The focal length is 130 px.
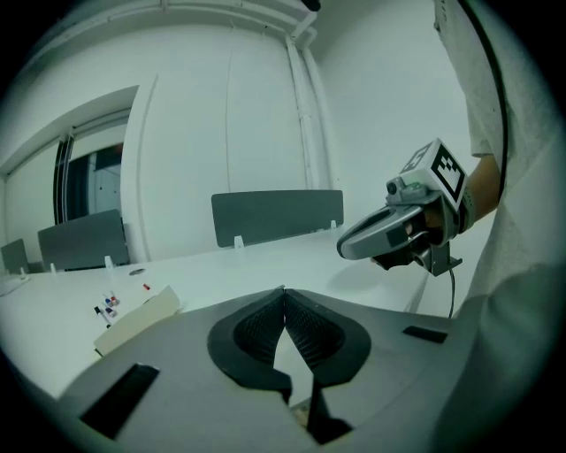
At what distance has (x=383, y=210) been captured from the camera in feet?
0.556

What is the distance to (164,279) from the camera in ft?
1.026

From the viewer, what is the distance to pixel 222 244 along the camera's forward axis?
569 mm

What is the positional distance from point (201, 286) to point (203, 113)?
864mm

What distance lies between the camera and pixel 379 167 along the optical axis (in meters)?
0.702

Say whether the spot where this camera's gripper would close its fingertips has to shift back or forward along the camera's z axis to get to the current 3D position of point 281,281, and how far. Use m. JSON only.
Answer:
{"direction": "forward", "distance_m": 0.190}

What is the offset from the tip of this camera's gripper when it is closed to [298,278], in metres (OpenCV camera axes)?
(0.031, 0.075, 0.199)

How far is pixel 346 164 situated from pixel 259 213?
2.366 ft

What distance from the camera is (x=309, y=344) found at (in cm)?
7.1

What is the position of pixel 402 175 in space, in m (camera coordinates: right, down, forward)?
(0.168, -0.069, 0.143)

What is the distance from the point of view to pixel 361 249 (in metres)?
0.136

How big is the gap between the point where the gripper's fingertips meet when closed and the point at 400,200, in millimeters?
182

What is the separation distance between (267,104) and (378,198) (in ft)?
3.161

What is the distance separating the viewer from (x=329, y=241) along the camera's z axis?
594mm

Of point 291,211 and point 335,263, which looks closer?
point 335,263

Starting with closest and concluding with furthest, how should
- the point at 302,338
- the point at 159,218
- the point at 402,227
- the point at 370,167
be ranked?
the point at 302,338 < the point at 402,227 < the point at 159,218 < the point at 370,167

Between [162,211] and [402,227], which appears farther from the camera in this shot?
[162,211]

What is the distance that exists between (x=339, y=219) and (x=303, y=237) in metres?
0.342

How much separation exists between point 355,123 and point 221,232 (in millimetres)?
1121

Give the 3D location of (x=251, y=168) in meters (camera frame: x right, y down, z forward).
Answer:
(-0.177, -0.326, 0.722)

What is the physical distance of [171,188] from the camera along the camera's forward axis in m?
0.538

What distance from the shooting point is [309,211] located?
75.7 centimetres

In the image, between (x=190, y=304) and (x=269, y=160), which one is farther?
(x=269, y=160)

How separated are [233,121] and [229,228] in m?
0.631

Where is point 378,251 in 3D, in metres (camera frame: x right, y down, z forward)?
(0.106, 0.029, 0.128)

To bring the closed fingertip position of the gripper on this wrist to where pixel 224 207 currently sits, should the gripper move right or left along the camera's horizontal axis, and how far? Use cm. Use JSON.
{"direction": "left", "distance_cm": 26.4}

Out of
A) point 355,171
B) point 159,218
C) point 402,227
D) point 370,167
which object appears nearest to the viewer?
point 402,227
